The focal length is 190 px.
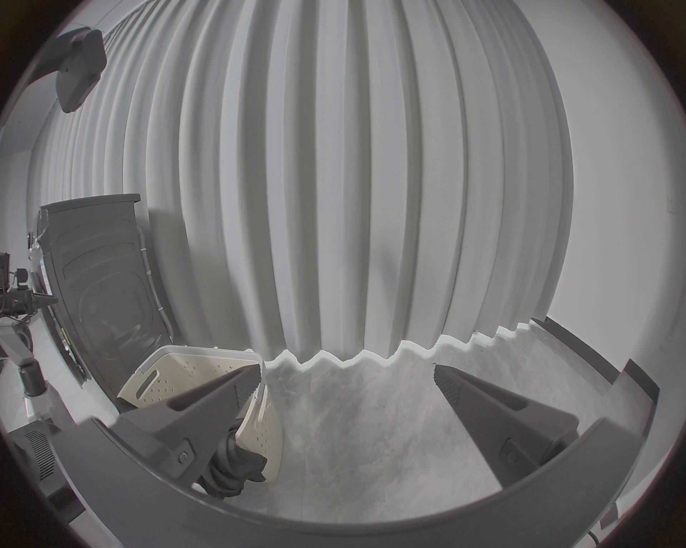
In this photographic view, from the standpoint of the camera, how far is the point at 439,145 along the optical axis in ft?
1.935

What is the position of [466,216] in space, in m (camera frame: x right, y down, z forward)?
(0.543, -0.251, 0.707)

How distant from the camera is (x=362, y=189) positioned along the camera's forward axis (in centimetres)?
63.5

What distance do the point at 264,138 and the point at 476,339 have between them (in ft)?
4.747

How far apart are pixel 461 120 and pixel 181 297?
4.643ft

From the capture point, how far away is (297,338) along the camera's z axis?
763 millimetres

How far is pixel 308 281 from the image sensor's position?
733mm

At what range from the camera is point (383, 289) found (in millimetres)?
751

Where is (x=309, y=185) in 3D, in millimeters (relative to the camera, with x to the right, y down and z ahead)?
(-121, -320, 631)

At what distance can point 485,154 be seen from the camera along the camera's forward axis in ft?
1.926

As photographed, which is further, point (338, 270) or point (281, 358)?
point (281, 358)

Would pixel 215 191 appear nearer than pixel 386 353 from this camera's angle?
Yes

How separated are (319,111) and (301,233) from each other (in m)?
0.471

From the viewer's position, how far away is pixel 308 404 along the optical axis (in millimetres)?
627

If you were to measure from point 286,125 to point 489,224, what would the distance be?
89.9 cm

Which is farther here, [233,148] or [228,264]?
[228,264]

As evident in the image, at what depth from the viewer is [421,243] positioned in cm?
75.0
